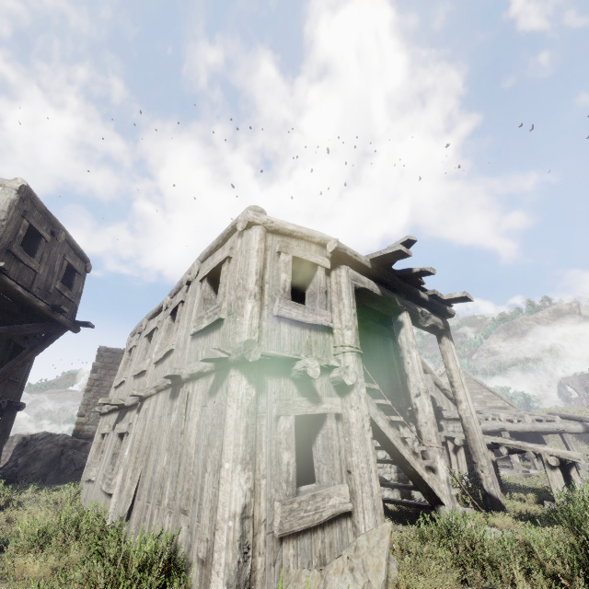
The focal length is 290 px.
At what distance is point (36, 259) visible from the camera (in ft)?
31.7

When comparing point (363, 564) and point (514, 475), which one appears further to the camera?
point (514, 475)

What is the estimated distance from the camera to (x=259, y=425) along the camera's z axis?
3.90 m

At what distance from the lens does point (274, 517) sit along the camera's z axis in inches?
139

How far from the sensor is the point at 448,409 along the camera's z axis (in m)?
11.5

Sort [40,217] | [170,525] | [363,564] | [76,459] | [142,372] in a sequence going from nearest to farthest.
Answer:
[363,564], [170,525], [142,372], [40,217], [76,459]

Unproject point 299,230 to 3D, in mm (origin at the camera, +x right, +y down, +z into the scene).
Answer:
(104, -1308, 6023)

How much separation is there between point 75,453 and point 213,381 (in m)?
15.1

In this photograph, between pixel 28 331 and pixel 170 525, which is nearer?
pixel 170 525

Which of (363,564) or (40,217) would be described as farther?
(40,217)

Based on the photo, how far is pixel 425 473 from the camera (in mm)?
5512

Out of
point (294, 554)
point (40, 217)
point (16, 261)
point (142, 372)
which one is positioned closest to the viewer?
point (294, 554)

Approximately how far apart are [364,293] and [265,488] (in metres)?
4.27

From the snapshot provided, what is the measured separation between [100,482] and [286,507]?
6423mm

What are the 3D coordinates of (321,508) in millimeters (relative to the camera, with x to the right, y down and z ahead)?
(362, 2854, 3928)

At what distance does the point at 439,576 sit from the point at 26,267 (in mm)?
12357

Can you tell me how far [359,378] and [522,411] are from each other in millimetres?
20669

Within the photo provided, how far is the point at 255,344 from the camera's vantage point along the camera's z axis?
3.94 meters

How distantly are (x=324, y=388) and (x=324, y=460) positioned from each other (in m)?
1.06

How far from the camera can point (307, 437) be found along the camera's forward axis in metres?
5.64

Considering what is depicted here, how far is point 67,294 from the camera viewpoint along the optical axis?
11305 millimetres

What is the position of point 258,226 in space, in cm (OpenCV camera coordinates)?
(-66, -122, 531)

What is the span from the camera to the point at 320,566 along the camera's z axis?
368 centimetres
